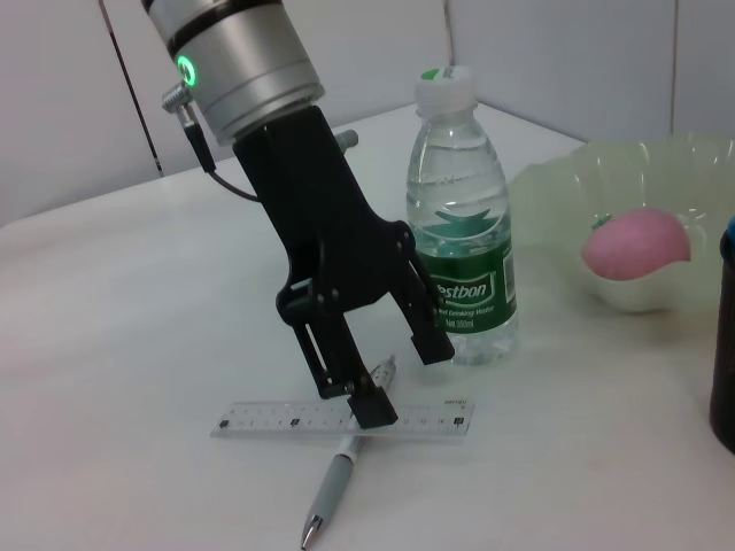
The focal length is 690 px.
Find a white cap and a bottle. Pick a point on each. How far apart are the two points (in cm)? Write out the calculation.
White cap: at (445, 88), depth ≈ 35.9 cm
Bottle: at (457, 211), depth ≈ 38.5 cm
Offset in the image plane ≈ 6.2 cm
Depth offset = 38.5 − 35.9 = 2.6 cm
Distance = √(offset in the image plane² + depth offset²) = √(6.2² + 2.6²) = 6.7 cm
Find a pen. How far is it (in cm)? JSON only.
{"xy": [338, 475], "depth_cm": 36.9}
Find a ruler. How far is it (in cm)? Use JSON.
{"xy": [327, 418], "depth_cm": 41.9}
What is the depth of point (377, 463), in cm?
38.2
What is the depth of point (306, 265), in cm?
32.2
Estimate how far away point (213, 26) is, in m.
0.291
